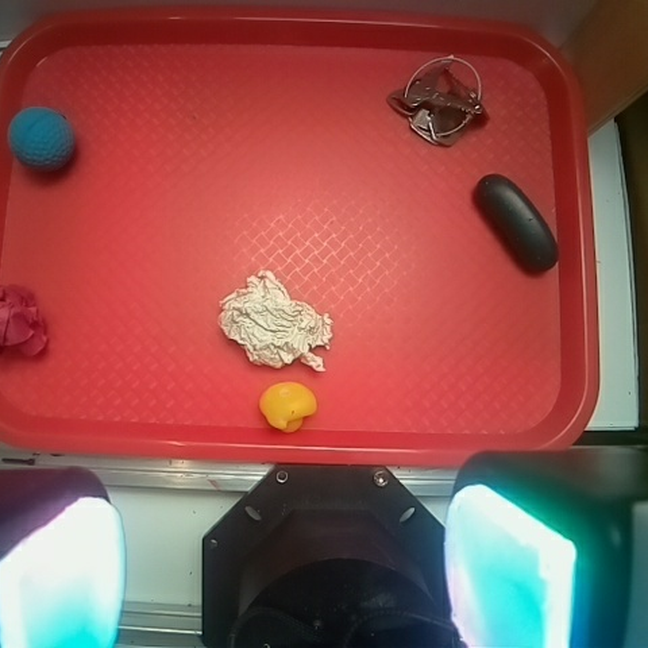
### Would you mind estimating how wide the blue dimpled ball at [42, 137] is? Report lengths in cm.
Approx. 4.1cm

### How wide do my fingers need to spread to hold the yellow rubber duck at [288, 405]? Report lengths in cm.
Approx. 3.1cm

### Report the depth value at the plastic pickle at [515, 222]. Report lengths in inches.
Approx. 10.8in

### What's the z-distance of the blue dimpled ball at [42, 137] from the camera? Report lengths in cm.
Approx. 27.7cm

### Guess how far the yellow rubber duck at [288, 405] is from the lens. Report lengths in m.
Approx. 0.261m

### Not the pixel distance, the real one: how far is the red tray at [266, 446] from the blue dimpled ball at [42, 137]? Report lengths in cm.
Approx. 24.3cm

